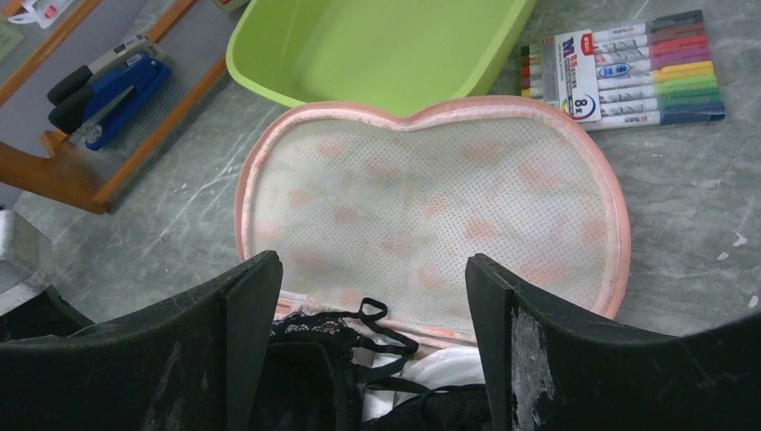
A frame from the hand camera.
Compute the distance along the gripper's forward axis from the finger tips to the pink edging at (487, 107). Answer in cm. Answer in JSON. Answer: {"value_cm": 14.5}
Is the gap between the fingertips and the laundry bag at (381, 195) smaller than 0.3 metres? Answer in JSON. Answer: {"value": true}
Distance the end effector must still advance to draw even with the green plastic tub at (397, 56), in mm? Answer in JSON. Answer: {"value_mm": 313}
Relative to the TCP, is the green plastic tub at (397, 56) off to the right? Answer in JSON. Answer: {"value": true}
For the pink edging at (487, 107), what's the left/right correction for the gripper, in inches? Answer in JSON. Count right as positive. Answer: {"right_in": 2.9}
